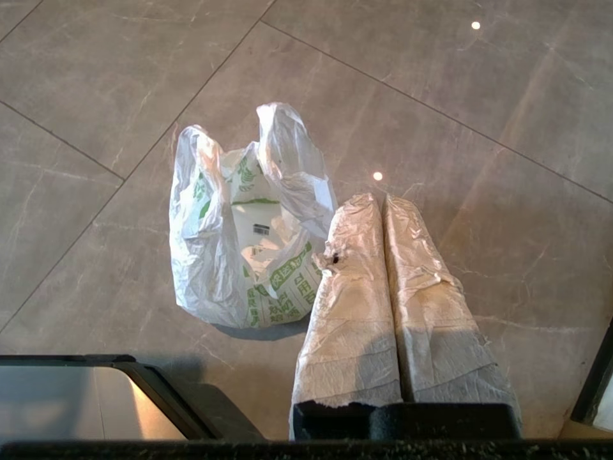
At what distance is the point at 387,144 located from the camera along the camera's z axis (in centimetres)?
74.2

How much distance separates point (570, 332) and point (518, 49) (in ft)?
1.788

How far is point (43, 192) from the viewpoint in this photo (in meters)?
0.775

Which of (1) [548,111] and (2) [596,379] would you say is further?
(1) [548,111]

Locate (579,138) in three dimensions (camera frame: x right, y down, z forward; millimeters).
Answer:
(498, -168, 712)

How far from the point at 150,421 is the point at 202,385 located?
0.839 ft

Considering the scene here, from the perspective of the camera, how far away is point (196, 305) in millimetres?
520

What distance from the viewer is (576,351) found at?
1.992ft

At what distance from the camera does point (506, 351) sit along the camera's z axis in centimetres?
61.5

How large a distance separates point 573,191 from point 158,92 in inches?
30.97

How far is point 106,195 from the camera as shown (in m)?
0.761

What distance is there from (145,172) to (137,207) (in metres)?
0.068

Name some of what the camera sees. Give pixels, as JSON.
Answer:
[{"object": "bag", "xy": [240, 230]}]

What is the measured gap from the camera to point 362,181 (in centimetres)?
72.4

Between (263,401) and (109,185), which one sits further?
(109,185)

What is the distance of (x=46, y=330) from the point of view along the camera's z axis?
69.7cm

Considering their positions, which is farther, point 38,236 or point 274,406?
point 38,236

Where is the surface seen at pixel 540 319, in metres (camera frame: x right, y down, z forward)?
(0.372, 0.143, 0.626)
